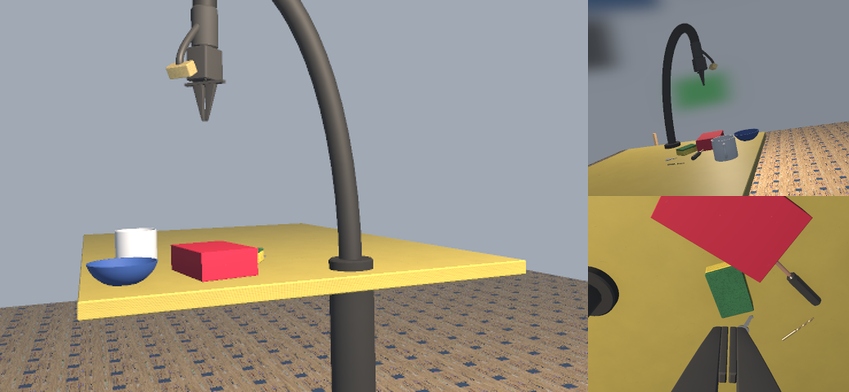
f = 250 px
* **the sponge at 729,289 camera depth:** 40 cm
* **the screwdriver at 800,286 distance to camera:** 40 cm
* **dist the screwdriver at 800,286 to the box at 736,227:** 16 cm
* **nearest pick (the box at 736,227, the key at 747,323):** the box
